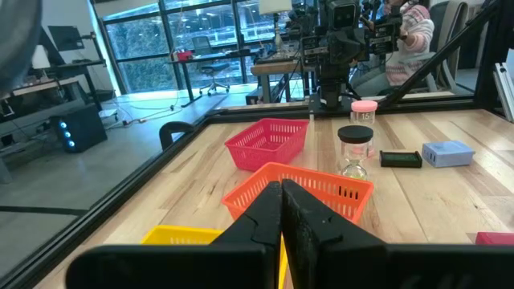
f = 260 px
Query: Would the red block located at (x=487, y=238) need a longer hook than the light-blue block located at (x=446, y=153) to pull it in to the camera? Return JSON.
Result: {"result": "no"}
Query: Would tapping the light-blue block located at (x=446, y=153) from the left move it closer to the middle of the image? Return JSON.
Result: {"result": "no"}
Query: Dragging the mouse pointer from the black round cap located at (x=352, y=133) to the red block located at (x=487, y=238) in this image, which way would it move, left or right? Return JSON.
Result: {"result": "right"}
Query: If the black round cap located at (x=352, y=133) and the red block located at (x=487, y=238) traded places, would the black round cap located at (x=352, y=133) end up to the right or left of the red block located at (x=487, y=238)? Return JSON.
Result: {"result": "right"}
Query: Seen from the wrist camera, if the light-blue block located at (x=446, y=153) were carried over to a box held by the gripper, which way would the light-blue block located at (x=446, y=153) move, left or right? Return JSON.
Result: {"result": "left"}
